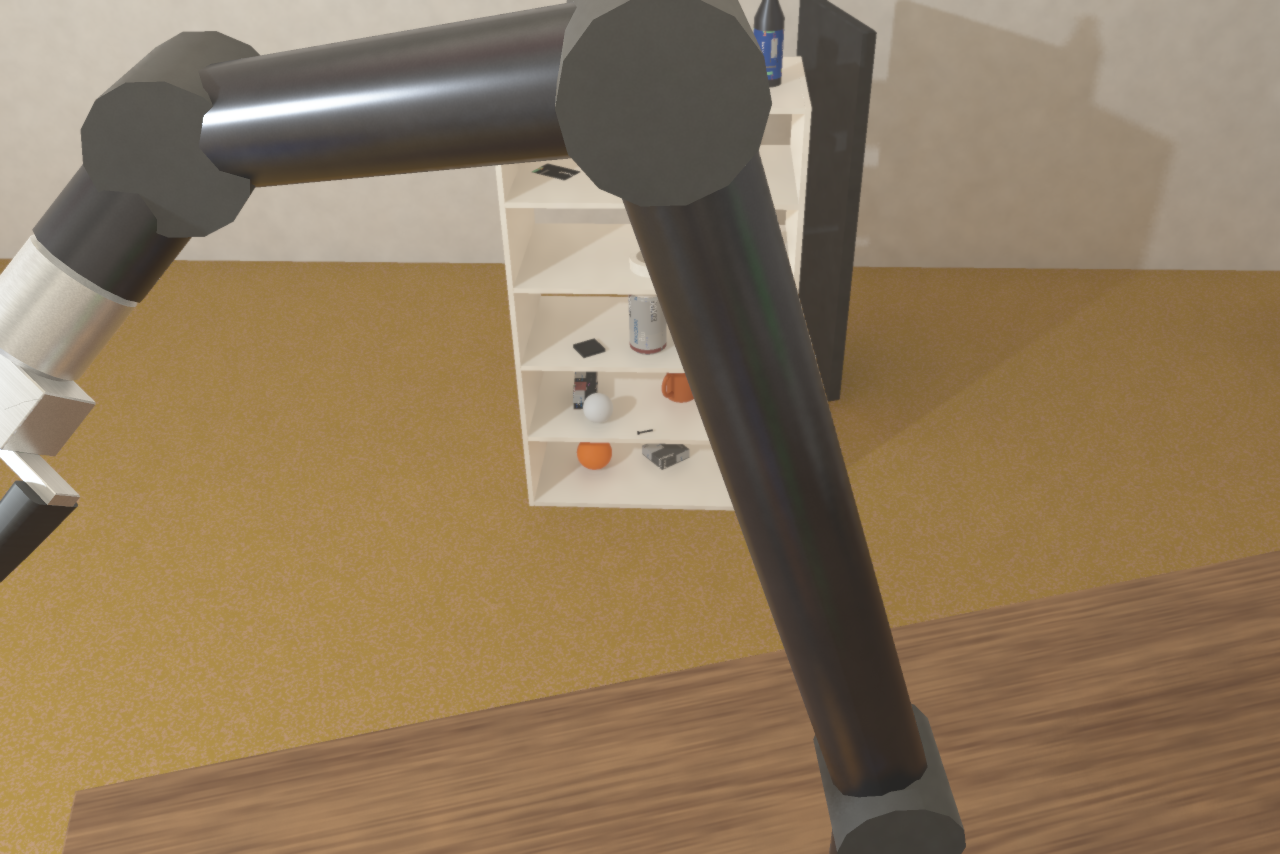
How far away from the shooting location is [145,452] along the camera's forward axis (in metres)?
2.695

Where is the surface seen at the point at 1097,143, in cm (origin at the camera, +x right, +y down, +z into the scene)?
(133.5, -82.7, 317.5)

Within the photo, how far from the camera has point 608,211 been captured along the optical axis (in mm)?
3393

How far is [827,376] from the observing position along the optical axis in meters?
2.791

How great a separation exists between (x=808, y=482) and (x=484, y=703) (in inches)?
67.37

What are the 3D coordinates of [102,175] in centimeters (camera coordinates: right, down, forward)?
(-20.8, -9.7, 42.1)

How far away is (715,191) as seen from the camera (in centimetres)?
33.4

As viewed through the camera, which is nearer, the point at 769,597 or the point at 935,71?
the point at 769,597

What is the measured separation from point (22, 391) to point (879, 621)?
365mm

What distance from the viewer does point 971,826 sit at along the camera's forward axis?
2.370ft

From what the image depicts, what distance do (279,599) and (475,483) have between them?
52.5 cm

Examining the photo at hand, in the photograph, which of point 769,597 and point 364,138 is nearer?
point 364,138

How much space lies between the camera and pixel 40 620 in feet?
7.279

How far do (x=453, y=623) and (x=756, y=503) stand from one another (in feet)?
6.069

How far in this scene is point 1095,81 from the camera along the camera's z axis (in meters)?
3.075

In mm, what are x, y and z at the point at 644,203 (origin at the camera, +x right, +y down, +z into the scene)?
(1, -69, 336)

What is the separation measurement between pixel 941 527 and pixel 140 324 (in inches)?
93.02

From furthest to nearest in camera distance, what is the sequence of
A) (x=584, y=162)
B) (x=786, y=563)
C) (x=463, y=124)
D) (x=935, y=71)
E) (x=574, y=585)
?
(x=935, y=71) > (x=574, y=585) > (x=786, y=563) > (x=463, y=124) > (x=584, y=162)

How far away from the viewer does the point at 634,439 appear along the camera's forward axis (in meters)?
2.367

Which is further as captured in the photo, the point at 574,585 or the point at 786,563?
the point at 574,585

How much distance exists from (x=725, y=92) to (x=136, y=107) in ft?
0.761

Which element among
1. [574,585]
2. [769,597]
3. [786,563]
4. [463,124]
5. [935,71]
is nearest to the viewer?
[463,124]

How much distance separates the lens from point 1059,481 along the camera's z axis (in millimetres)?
2526
